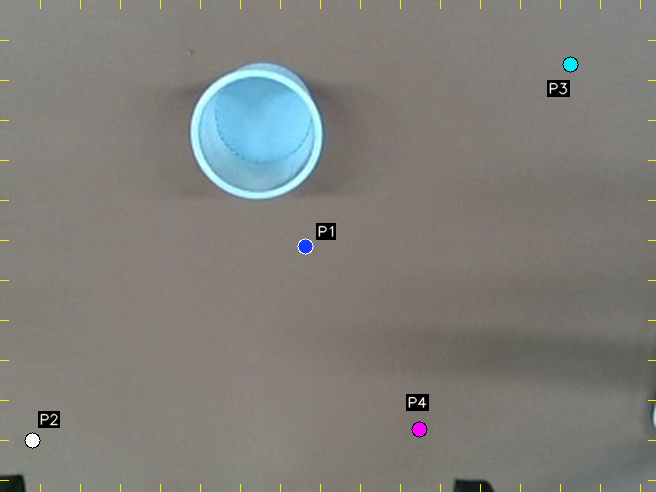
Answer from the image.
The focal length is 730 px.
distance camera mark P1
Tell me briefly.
About 62.4 centimetres from the camera.
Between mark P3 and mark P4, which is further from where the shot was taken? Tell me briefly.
Mark P4, by depth.
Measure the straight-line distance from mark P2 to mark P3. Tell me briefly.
Roughly 58.9 centimetres in a straight line.
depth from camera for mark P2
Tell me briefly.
Maybe 68.3 centimetres.
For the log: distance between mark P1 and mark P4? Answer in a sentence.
They're about 21.2 centimetres apart.
